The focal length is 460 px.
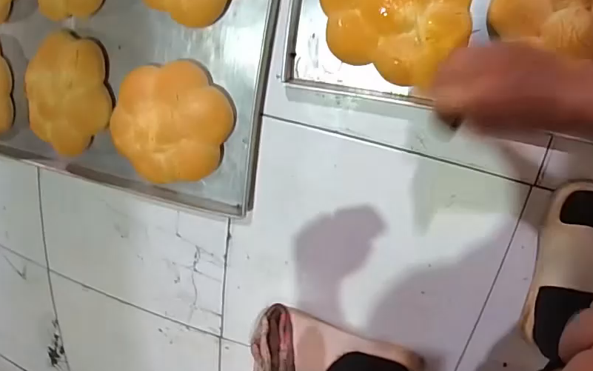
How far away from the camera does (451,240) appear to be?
603 millimetres

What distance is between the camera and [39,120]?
646 mm

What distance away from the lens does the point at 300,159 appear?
2.023 feet

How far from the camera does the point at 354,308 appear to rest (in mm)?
675

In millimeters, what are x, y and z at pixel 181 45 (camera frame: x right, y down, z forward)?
(-167, -192, 604)

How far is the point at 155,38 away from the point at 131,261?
372mm

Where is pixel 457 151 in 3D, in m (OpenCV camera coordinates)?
(0.203, -0.044, 0.552)

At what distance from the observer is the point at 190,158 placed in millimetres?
607

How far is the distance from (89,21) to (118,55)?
8.8 centimetres

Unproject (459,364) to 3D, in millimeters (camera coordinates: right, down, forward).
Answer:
(254, 293, 668)

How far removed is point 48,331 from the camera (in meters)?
0.92

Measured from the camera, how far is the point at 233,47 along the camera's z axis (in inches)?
22.83

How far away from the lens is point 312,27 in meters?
0.55

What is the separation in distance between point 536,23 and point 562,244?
0.29 m

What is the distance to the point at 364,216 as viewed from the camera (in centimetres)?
62.5
